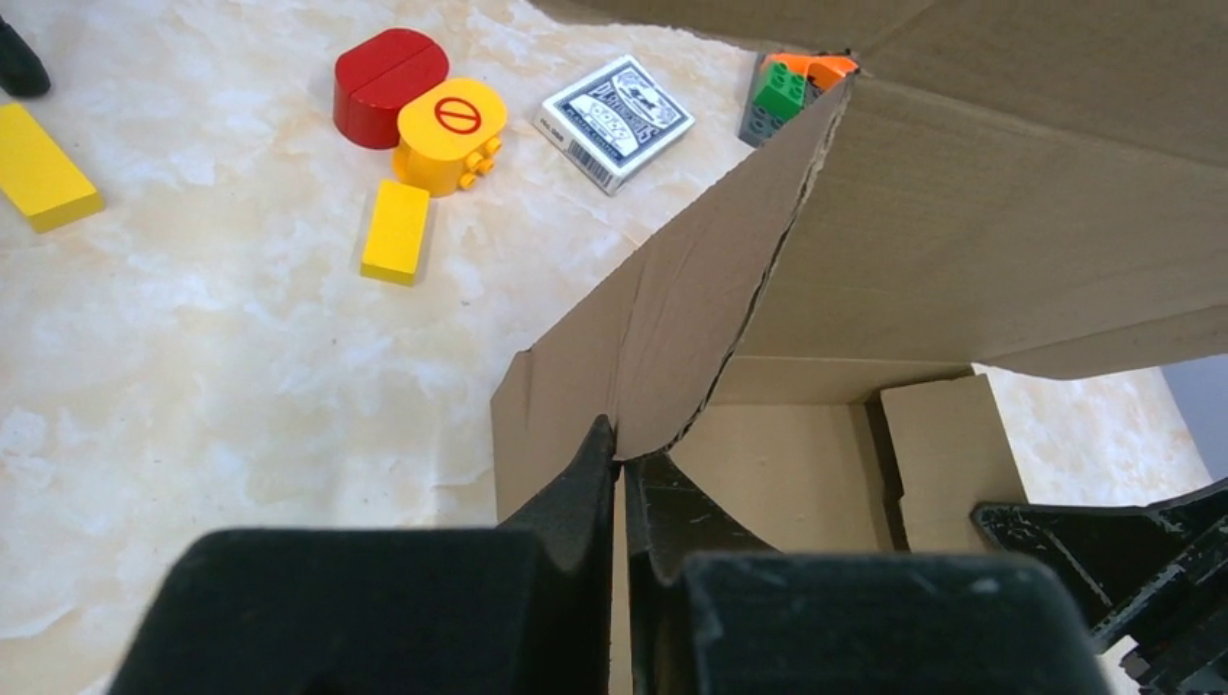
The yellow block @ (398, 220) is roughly 1.0 in across.
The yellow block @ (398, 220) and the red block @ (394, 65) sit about 3.3 in from each other.
